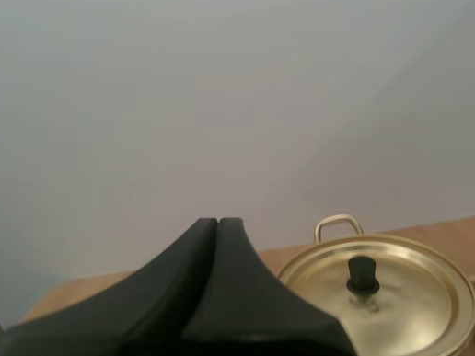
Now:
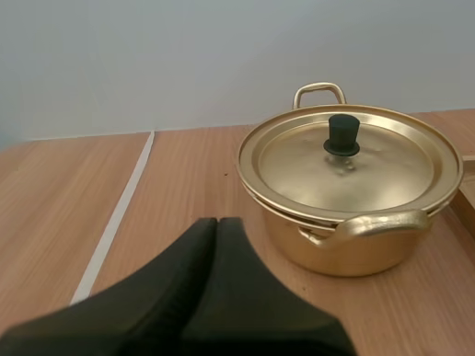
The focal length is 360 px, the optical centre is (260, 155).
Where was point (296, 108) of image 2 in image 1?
[318, 242]
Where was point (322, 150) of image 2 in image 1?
[346, 290]
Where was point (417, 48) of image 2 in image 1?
[421, 168]
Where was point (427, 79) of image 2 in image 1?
[436, 193]
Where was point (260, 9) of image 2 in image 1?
[277, 150]
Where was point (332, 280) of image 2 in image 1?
out of view
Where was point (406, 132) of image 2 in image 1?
[422, 262]
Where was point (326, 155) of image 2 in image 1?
[350, 296]
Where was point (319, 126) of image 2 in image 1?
[341, 259]
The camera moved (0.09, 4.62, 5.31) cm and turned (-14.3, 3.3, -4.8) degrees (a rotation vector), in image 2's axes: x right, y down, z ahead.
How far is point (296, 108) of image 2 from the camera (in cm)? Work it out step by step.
Same point in image 1: (318, 242)
Lens distortion: small
Without the rotation = (318, 242) rotated by (14.3, -3.3, 4.8) degrees = (292, 154)
Parallax in y = 154 - 108 = 46 px
Pixels from centre = 154 - 155 = -1 px
Depth = (focal length * move down - pixels from centre * move ahead) / parallax = (360 * 4.62 - (-1) * 5.31) / 46 = (1663.2 - (-5.31)) / 46 = 1668.51 / 46 = 36.3 cm
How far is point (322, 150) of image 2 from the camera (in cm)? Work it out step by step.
Same point in image 1: (346, 290)
Lens distortion: small
Without the rotation = (346, 290) rotated by (14.3, -3.3, 4.8) degrees = (313, 199)
Parallax in y = 199 - 150 = 49 px
Pixels from centre = 199 - 155 = 44 px
Depth = (focal length * move down - pixels from centre * move ahead) / parallax = (360 * 4.62 - 44 * 5.31) / 49 = (1663.2 - 233.64) / 49 = 1429.56 / 49 = 29.2 cm
